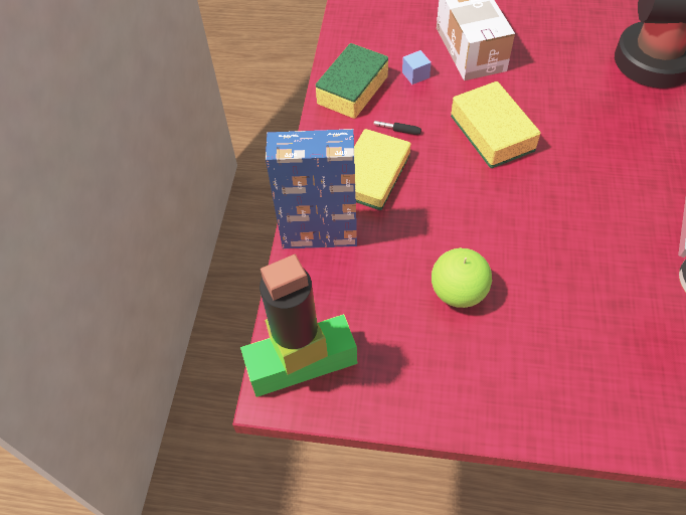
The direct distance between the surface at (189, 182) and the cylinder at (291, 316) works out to 102.2 cm.
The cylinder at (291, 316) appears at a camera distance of 66.8 cm.
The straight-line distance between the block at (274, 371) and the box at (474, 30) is 58.3 cm.
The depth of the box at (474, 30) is 101.9 cm.
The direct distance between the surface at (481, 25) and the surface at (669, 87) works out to 29.2 cm.
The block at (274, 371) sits 76.9 cm from the camera.
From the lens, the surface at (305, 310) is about 67.3 cm away.
